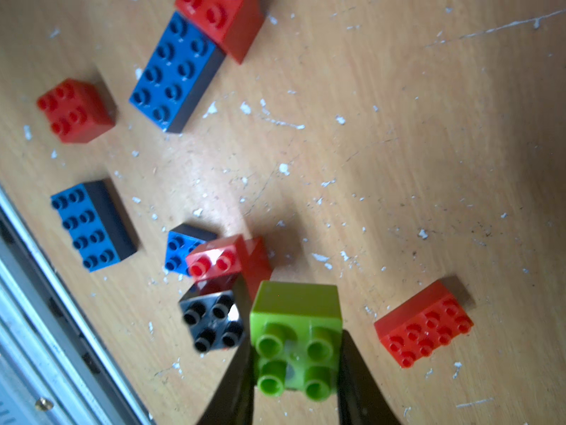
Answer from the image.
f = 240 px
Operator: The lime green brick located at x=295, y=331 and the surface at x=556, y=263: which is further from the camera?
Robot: the surface at x=556, y=263
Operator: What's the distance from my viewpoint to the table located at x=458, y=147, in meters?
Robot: about 0.163 m
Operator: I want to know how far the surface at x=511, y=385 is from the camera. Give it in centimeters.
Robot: about 20.2 cm
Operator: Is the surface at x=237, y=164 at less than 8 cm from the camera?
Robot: nope
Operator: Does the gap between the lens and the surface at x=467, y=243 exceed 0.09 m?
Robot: yep
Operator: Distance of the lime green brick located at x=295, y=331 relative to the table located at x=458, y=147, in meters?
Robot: about 0.164 m
